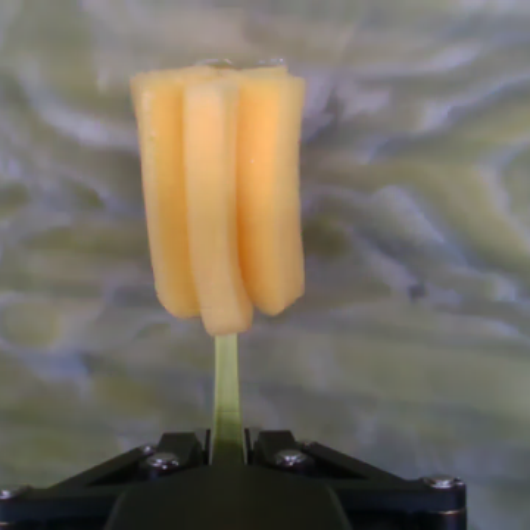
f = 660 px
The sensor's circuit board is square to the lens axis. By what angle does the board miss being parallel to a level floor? 35 degrees
